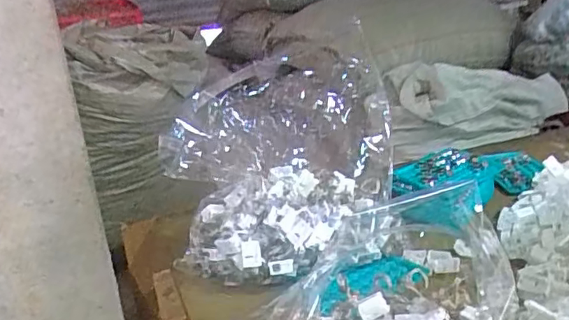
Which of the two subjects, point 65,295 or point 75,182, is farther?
point 65,295

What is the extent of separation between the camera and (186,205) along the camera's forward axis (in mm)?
1478

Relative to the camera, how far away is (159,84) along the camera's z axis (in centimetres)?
133.6

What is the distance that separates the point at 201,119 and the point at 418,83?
4.680ft

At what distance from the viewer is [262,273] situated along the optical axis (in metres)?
0.566

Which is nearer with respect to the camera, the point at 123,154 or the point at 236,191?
the point at 236,191

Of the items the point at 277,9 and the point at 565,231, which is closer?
the point at 565,231

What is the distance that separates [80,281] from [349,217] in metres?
0.780

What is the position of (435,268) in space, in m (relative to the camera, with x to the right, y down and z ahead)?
(0.166, 0.120, 0.594)

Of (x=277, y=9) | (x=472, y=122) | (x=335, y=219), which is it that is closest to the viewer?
(x=335, y=219)

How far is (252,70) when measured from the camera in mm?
561

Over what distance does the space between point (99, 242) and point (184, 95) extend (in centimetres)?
45.5

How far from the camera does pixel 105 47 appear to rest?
47.15 inches

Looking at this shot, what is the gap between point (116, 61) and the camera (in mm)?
1213

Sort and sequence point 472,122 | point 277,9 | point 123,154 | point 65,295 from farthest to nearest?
point 277,9, point 472,122, point 123,154, point 65,295

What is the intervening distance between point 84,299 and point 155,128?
1.499 feet

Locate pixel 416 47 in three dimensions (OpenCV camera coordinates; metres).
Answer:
(0.507, -0.432, 2.078)

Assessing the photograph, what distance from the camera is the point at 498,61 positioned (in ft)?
7.760

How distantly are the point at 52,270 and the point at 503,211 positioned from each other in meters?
0.867

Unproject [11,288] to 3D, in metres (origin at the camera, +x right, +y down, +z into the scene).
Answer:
(-0.531, 0.249, 1.050)

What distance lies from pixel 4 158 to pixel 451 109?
137.6 centimetres

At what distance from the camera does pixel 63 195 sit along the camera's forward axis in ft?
3.347

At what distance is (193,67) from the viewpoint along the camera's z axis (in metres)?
1.465
